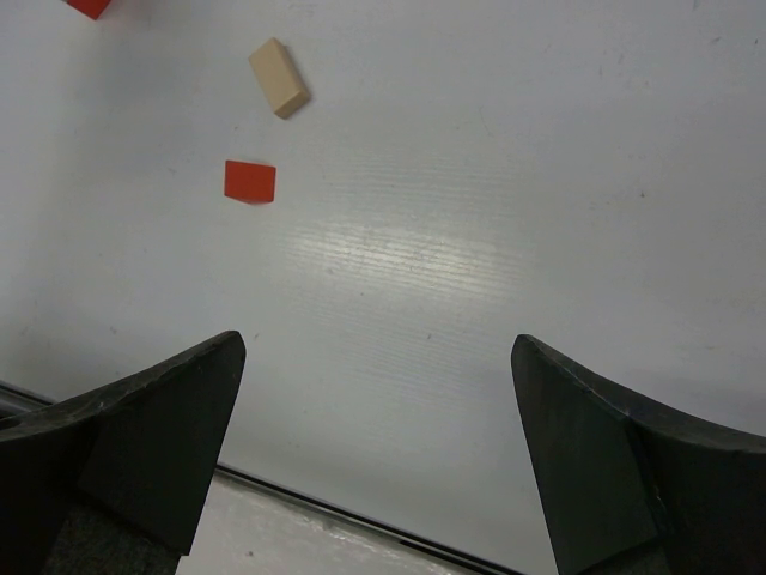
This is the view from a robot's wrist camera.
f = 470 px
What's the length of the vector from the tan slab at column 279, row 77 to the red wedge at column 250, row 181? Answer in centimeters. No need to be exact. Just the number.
8
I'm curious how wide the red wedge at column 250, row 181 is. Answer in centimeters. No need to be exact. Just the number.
4
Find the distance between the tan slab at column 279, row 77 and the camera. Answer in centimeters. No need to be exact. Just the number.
37
